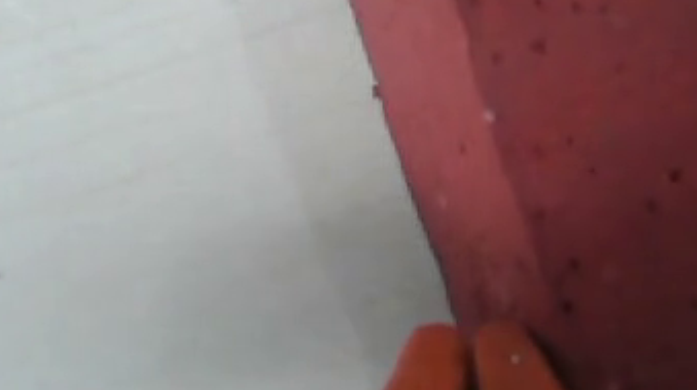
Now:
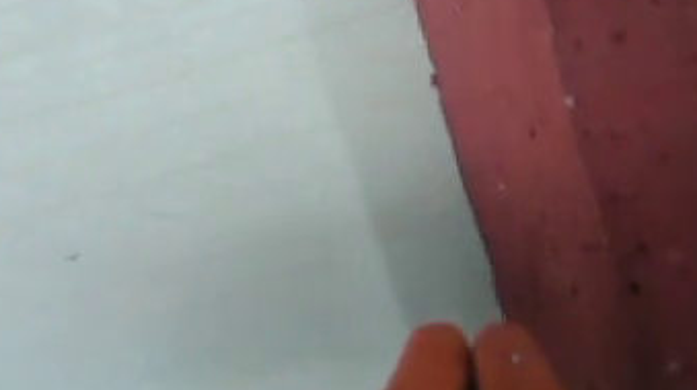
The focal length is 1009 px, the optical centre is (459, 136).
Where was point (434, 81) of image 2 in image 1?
[376, 92]
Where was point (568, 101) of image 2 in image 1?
[488, 116]
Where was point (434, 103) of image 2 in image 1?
[378, 115]
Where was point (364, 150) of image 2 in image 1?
[307, 165]
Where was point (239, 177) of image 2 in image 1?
[175, 197]
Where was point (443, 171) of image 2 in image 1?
[390, 184]
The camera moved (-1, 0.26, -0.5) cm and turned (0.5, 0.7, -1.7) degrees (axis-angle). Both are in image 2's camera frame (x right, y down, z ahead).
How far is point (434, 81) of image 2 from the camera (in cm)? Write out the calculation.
Same point in image 1: (376, 92)
Lens distortion: small
Corrected for the turn = (376, 92) rotated by (-0.5, -0.7, 1.7) degrees = (365, 98)
Parallax in x = 365 − 434 = -69 px
Pixels from centre = 365 − 459 = -94 px
Depth = (focal length × move right − pixels from centre × move ahead) ÷ parallax = (1009 × (-1) − (-94) × (-0.5)) ÷ (-69) = (-1009 − 47) ÷ (-69) = -1056 ÷ (-69) = 15.3 cm
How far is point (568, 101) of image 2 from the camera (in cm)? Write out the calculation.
Same point in image 1: (488, 116)
Lens distortion: small
Corrected for the turn = (488, 116) rotated by (-0.5, -0.7, 1.7) degrees = (476, 125)
Parallax in x = 476 − 568 = -92 px
Pixels from centre = 476 − 459 = 17 px
Depth = (focal length × move right − pixels from centre × move ahead) ÷ parallax = (1009 × (-1) − 17 × (-0.5)) ÷ (-92) = (-1009 − (-8.5)) ÷ (-92) = -1000.5 ÷ (-92) = 10.9 cm
